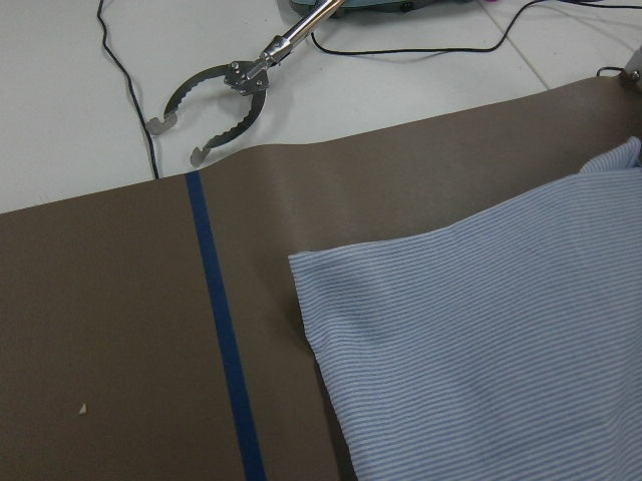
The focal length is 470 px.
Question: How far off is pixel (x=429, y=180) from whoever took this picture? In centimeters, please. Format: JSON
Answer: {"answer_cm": 34.0}

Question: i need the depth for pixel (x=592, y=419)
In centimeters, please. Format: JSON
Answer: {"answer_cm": 25.4}

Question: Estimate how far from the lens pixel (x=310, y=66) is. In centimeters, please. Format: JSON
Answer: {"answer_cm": 55.7}

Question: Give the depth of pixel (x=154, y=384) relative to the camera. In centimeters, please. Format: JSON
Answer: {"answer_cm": 26.5}

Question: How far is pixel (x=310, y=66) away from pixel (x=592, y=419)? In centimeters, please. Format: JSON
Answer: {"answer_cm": 46.1}

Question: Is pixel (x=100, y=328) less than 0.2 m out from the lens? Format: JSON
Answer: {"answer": false}

